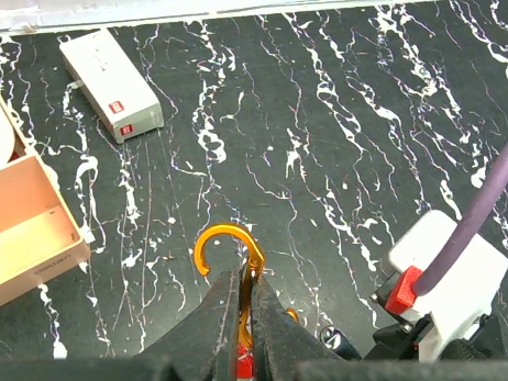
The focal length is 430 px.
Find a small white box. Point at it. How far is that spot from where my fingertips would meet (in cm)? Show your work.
Where the fingertips would meet: at (245, 283), depth: about 14.9 cm
Small white box: at (120, 94), depth: about 42.2 cm
Ahead = object depth - fingertip depth = 42.2 - 14.9 = 27.3 cm
Right of the fingertips: about -12.6 cm
Down from the fingertips: about -15.1 cm
Total distance = sqrt(ahead^2 + right^2 + down^2) = sqrt(27.3^2 + (-12.6)^2 + (-15.1)^2) = 33.6 cm
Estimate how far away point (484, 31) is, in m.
0.608
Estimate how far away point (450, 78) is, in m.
0.559
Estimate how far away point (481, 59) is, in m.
0.584
